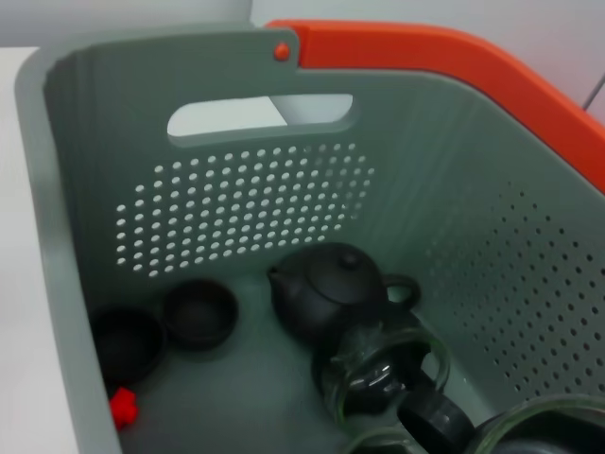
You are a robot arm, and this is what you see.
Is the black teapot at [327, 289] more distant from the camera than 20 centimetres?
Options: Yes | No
Yes
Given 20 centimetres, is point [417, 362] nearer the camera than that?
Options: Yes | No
No
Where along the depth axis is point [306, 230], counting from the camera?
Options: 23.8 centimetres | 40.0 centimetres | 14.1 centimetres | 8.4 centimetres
40.0 centimetres
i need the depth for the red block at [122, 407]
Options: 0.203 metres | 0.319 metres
0.319 metres
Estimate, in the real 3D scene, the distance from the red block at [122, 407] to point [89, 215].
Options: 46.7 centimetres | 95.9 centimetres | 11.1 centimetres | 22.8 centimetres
11.1 centimetres
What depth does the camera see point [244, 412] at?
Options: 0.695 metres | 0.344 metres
0.344 metres
